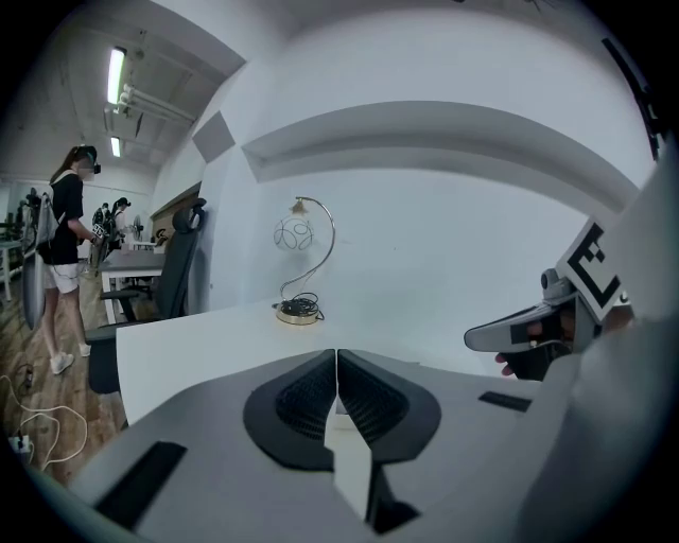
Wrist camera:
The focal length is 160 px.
I want to know how far pixel (193,258) is from the camera. Answer: 742 millimeters
I'd like the distance from the camera to pixel (424,384). Answer: 61 millimeters
Estimate depth: pixel (370,185). Answer: 515 millimeters
